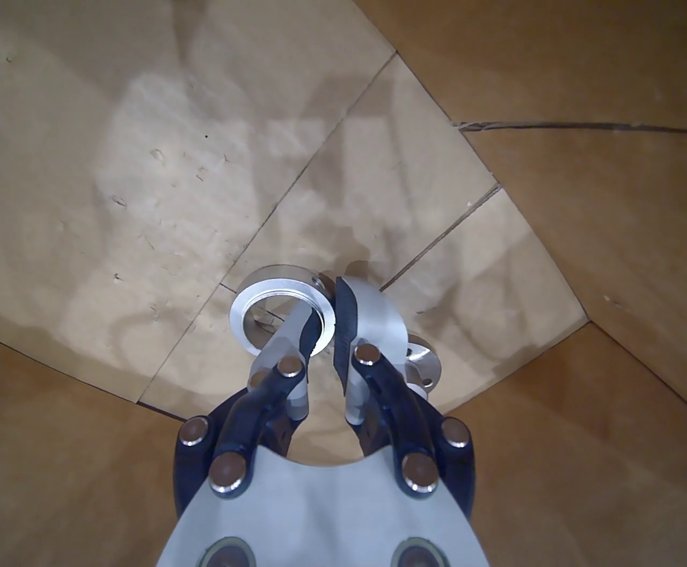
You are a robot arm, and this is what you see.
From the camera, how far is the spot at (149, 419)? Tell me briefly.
The range from the camera to the spot at (149, 419) is 157 mm.
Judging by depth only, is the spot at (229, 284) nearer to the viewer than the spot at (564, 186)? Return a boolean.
False
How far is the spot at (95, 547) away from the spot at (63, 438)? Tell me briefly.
distance from the spot at (95, 547) to the spot at (63, 438) is roughly 54 mm
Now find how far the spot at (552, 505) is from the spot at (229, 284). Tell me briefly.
The distance of the spot at (229, 284) from the spot at (552, 505) is about 185 mm.
